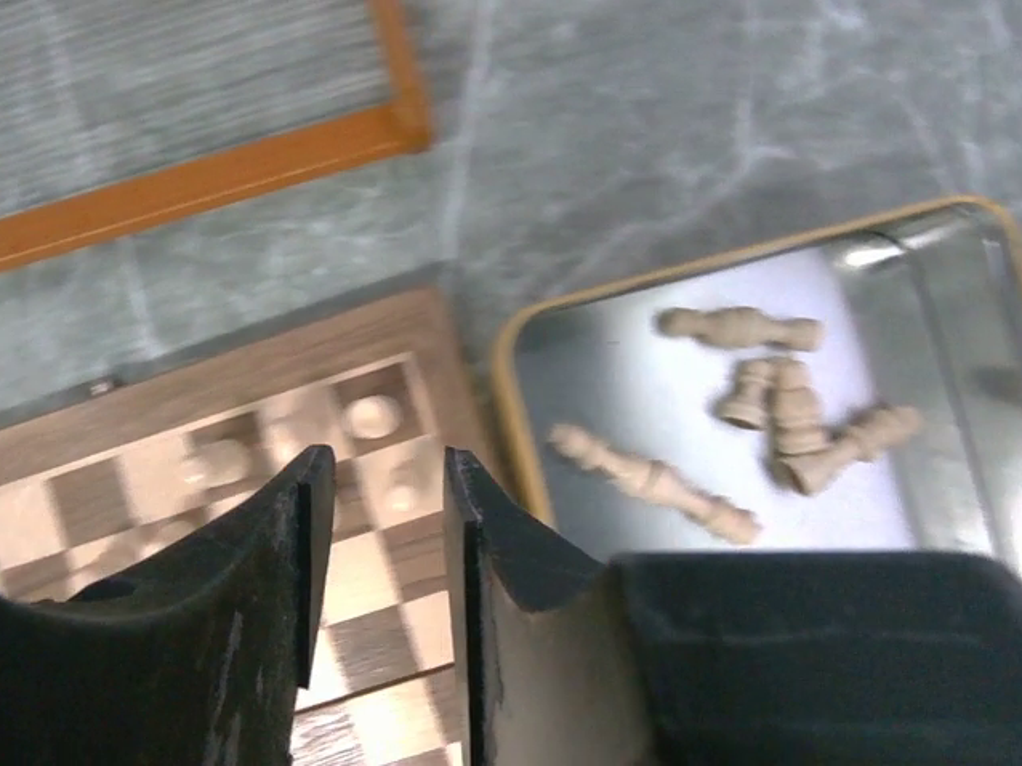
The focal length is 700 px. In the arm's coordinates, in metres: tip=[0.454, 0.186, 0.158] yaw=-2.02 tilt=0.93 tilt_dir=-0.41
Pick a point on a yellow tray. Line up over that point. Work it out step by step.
Yellow tray: at (503, 358)
Where the gripper would land: (419, 443)
Offset right in the picture ≈ 0.031 m
Offset up in the picture ≈ 0.030 m
Picture right, in the arm's axes = (cos(yaw), sin(yaw)) = (cos(-2.02), sin(-2.02)) = (-0.434, -0.901)
Picture up, in the arm's axes = (-sin(yaw), cos(yaw)) = (0.901, -0.434)
Move = offset right × picture right + offset up × picture up = 0.031 × (-0.434, -0.901) + 0.030 × (0.901, -0.434) = (0.014, -0.041) m
New position = tip + move = (0.454, 0.186) + (0.014, -0.041) = (0.468, 0.145) m
Distance to move = √(0.014² + (-0.041)²) = 0.043 m
Lined up before moving (within 0.02 m)? 0.043 ≥ 0.02, so no
